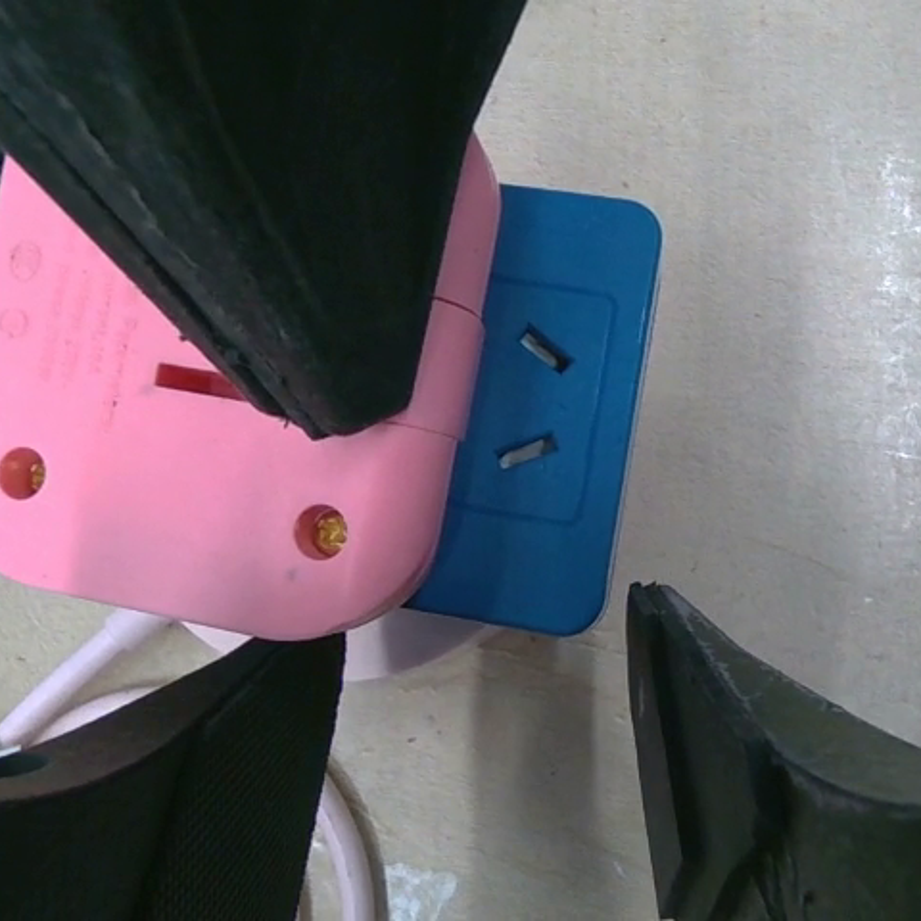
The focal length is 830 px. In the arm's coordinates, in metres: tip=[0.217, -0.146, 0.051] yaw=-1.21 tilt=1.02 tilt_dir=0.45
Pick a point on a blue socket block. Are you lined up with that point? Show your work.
Blue socket block: pixel (519, 576)
Going straight down, the gripper lands at: (496, 602)
Error right in the image ~ 0.012 m
Error up in the image ~ 0.003 m
Image right, in the arm's axes = (cos(yaw), sin(yaw)) = (cos(-1.21), sin(-1.21)) = (0.353, -0.936)
Image up, in the arm's axes = (-sin(yaw), cos(yaw)) = (0.936, 0.353)
Move = error right * image right + error up * image up = 0.012 * (0.353, -0.936) + 0.003 * (0.936, 0.353) = (0.007, -0.010) m
Goal = tip + move = (0.217, -0.146) + (0.007, -0.010) = (0.224, -0.156) m
Length of the move = sqrt(0.007**2 + (-0.010)**2) = 0.012 m
Lined up (within 0.02 m)? 0.012 < 0.02, so yes
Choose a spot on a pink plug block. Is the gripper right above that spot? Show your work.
Pink plug block: pixel (146, 499)
Going straight down, the gripper lands at: (496, 602)
Error right in the image ~ -0.027 m
Error up in the image ~ 0.011 m
Image right, in the arm's axes = (cos(yaw), sin(yaw)) = (cos(-1.21), sin(-1.21)) = (0.353, -0.936)
Image up, in the arm's axes = (-sin(yaw), cos(yaw)) = (0.936, 0.353)
Move = error right * image right + error up * image up = -0.027 * (0.353, -0.936) + 0.011 * (0.936, 0.353) = (0.001, 0.029) m
Goal = tip + move = (0.217, -0.146) + (0.001, 0.029) = (0.218, -0.117) m
Length of the move = sqrt(0.001**2 + 0.029**2) = 0.029 m
Lined up (within 0.02 m)? 0.029 >= 0.02, so no
